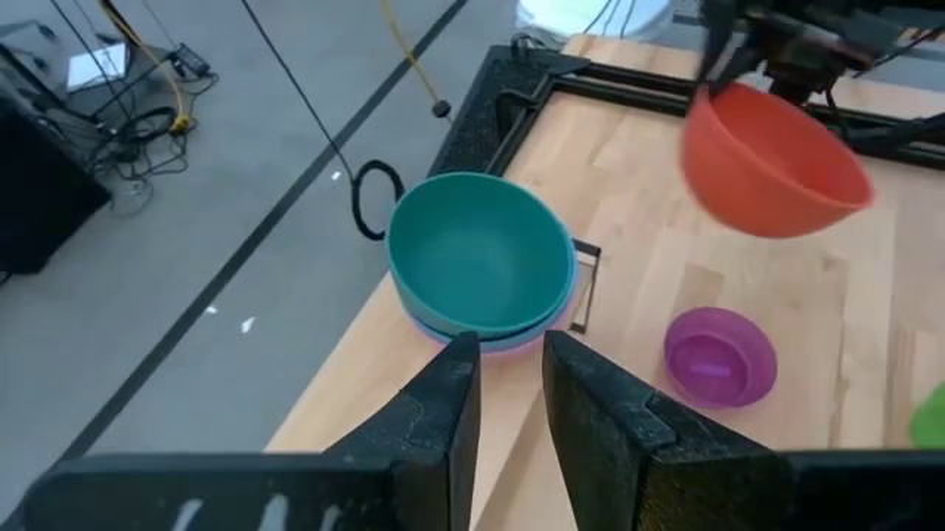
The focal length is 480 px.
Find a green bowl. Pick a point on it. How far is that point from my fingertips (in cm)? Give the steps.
Where the fingertips would meet: pixel (520, 353), depth ~ 11.0 cm
Green bowl: pixel (477, 238), depth ~ 42.3 cm
Ahead = object depth - fingertip depth = 42.3 - 11.0 = 31.3 cm
Right of the fingertips ~ -0.9 cm
Down from the fingertips ~ -4.7 cm
Straight-line distance = sqrt(ahead**2 + right**2 + down**2) = sqrt(31.3**2 + (-0.9)**2 + (-4.7)**2) = 31.7 cm
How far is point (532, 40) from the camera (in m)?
1.31
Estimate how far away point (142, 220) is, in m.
2.02
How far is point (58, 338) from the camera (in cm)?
172.8
